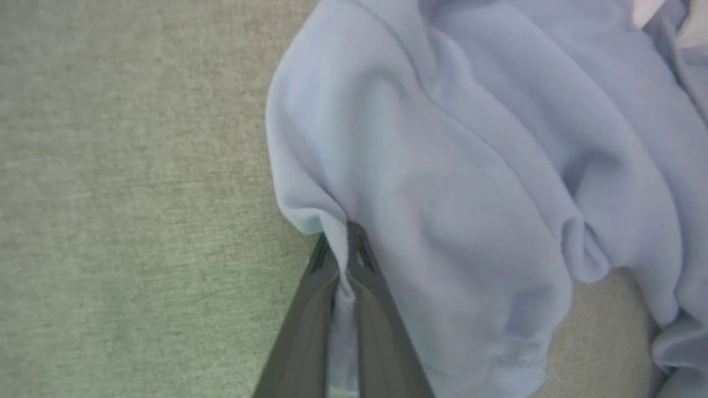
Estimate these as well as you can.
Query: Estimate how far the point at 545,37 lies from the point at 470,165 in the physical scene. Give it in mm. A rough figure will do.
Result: 54
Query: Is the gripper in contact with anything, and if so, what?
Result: The dark gripper fingers appear to be pinching an edge of the pale blue fabric.
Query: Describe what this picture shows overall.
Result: A piece of pale blue or lavender fabric lies crumpled on a flat, greenish-beige surface, with folds running across it. Dark gripper fingers come in from the bottom edge, and a bit of whitish material shows in the top right corner.
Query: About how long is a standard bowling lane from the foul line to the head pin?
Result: It is about 60 feet, or roughly 18 metres, long.
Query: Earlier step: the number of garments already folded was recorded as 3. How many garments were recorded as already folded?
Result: 3 garments
